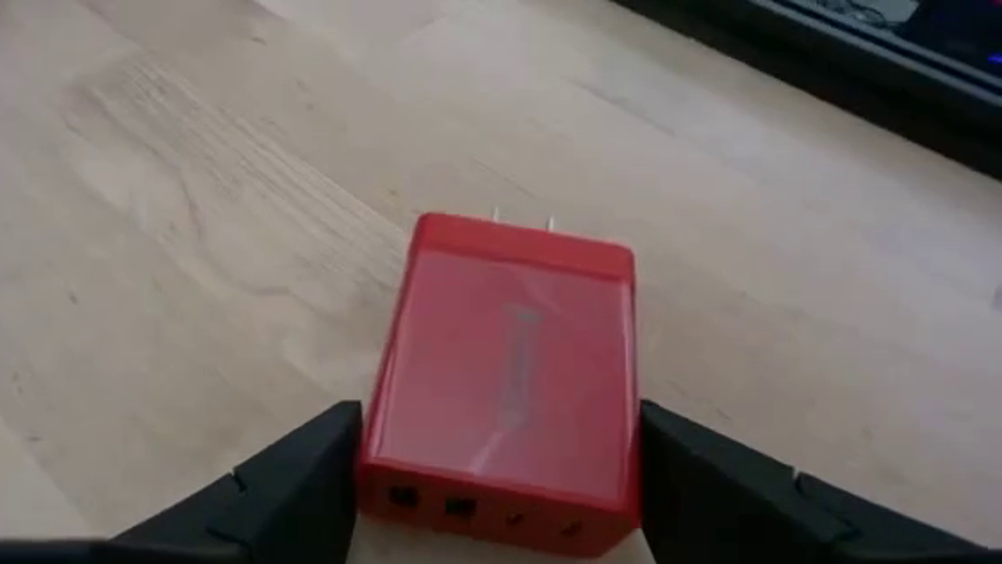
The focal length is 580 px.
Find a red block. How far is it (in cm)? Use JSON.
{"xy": [507, 382], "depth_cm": 9.7}
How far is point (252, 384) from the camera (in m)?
0.121
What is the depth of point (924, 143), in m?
0.193
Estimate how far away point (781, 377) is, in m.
0.134
